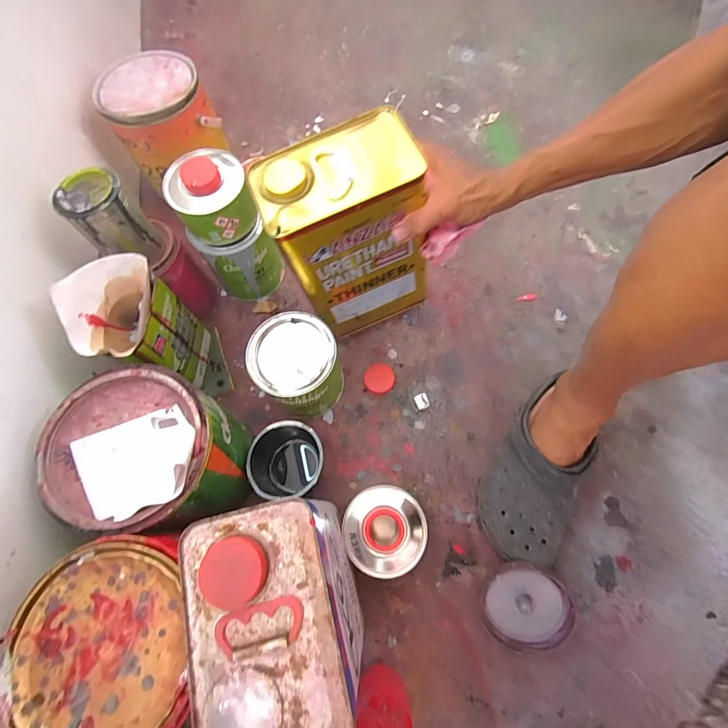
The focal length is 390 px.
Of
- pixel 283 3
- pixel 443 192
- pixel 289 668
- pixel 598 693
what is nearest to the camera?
pixel 289 668

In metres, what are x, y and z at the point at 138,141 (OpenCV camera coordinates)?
(-0.346, -0.342, 0.603)

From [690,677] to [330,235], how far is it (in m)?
0.663

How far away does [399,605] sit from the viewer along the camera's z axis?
1.619 ft

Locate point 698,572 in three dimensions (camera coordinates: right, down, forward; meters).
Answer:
(0.429, 0.267, 0.503)

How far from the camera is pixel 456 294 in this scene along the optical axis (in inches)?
25.42

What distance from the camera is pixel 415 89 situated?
805 mm

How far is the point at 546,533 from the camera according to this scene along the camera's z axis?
1.568ft

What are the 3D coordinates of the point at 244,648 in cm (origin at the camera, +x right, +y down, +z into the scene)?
(-8.4, 19.9, 27.5)

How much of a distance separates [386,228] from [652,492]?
0.497m

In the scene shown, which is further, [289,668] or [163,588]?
[163,588]

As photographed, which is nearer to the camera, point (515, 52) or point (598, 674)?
point (598, 674)

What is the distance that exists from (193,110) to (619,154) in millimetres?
583

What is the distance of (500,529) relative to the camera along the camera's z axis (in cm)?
48.6

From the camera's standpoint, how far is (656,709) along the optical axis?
1.508 ft

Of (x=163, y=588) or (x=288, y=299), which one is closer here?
(x=163, y=588)

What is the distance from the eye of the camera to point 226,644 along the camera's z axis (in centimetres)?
27.7

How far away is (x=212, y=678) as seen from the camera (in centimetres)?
27.2

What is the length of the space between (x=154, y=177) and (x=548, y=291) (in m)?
0.687

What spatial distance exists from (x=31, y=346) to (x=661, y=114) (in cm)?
65.3

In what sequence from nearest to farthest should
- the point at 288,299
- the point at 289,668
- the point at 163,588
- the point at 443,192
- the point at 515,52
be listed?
the point at 289,668
the point at 163,588
the point at 443,192
the point at 288,299
the point at 515,52

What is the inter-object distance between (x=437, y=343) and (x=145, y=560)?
45.9 cm

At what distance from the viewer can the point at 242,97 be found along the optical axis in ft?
2.694
